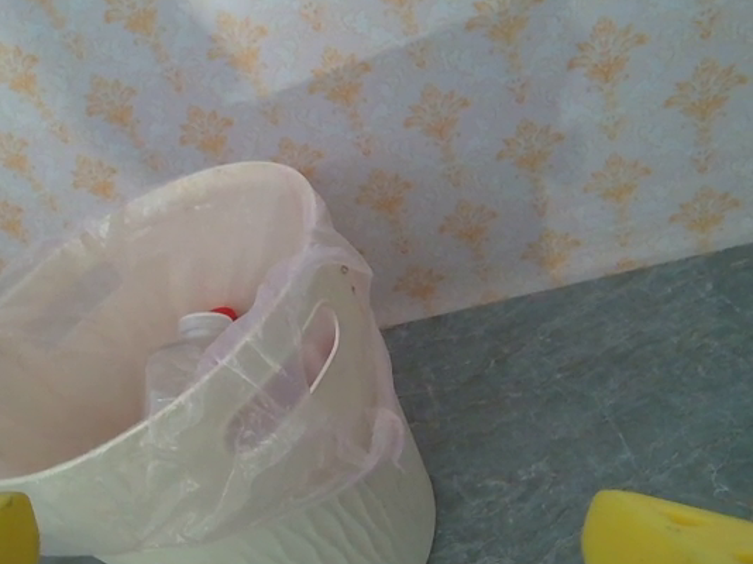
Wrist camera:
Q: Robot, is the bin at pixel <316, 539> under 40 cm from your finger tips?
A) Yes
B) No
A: A)
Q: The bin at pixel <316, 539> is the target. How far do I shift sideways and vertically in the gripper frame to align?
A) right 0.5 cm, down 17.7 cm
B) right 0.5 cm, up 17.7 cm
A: A)
